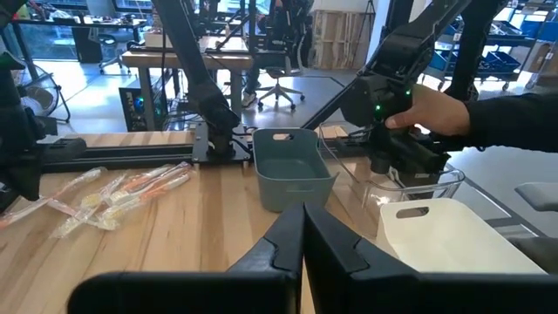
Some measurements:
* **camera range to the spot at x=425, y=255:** 17 inches
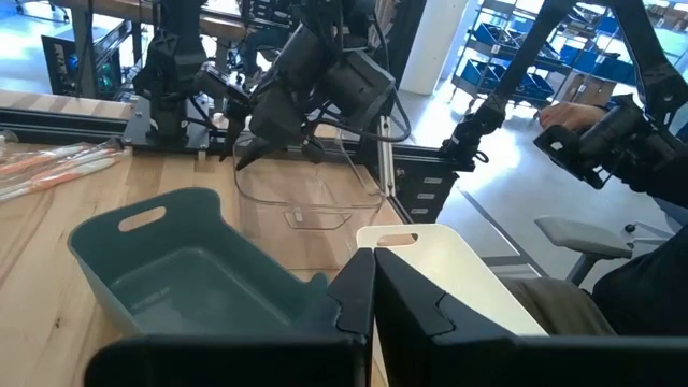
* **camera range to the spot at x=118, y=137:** 22 inches
